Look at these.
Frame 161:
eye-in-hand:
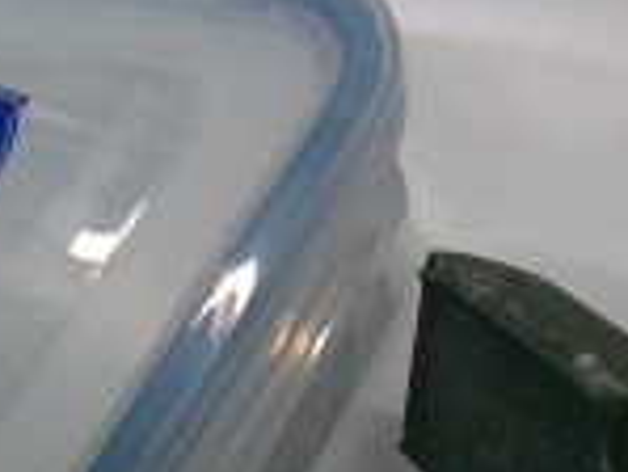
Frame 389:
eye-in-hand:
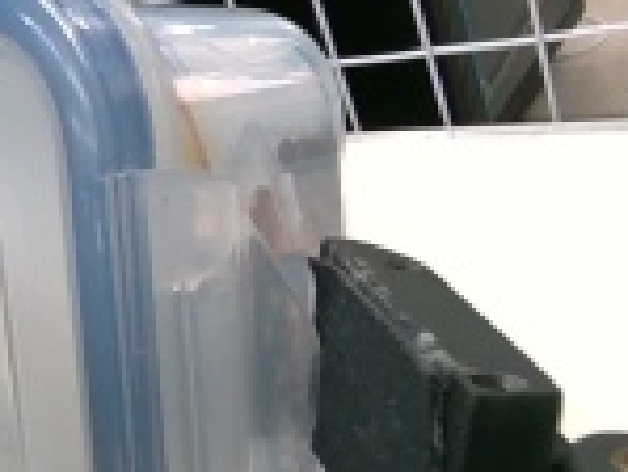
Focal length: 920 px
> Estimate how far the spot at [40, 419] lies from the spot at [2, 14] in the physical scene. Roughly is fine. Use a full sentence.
The estimated distance from the spot at [40, 419] to the spot at [2, 14] is 2 inches.
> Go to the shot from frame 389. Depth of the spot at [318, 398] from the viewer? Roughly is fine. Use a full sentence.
The depth at the spot at [318, 398] is 5 inches.
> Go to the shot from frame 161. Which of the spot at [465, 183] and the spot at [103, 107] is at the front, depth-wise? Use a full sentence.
Of the spot at [465, 183] and the spot at [103, 107], the camera is closer to the spot at [103, 107].
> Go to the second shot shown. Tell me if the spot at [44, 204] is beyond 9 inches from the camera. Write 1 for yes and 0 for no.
0
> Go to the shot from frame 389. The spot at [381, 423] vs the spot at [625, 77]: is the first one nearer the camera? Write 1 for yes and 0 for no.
1
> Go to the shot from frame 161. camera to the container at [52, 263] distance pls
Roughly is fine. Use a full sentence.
Looking through the camera, the container at [52, 263] is about 4 inches away.
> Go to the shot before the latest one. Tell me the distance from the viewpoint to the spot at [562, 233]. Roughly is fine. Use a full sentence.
Measured from the camera, the spot at [562, 233] is 6 inches away.
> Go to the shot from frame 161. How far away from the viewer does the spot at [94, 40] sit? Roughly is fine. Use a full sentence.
The spot at [94, 40] sits 5 inches from the camera.
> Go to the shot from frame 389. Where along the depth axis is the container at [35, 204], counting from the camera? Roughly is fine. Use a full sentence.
The photo places the container at [35, 204] at a depth of 4 inches.
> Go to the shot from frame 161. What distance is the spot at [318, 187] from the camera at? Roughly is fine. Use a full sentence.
The camera is separated from the spot at [318, 187] by 4 inches.
